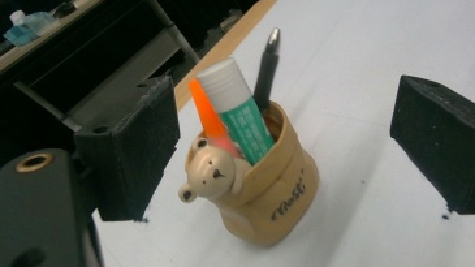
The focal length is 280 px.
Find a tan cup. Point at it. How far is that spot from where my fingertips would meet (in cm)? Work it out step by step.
Where the fingertips would meet: at (283, 98), depth ≈ 10.8 cm
Tan cup: at (262, 211), depth ≈ 18.1 cm
Forward = object depth − fingertip depth = 18.1 − 10.8 = 7.3 cm
Right of the fingertips ≈ -1.0 cm
Down from the fingertips ≈ 6.9 cm
Distance = √(forward² + right² + down²) = √(7.3² + (-1.0)² + 6.9²) = 10.1 cm
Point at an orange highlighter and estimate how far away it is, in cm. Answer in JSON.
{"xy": [216, 133], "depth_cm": 19.2}
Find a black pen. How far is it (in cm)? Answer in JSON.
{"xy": [270, 57], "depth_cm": 18.3}
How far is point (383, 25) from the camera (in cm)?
33.6
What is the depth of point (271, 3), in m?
0.561
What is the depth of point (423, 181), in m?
0.197
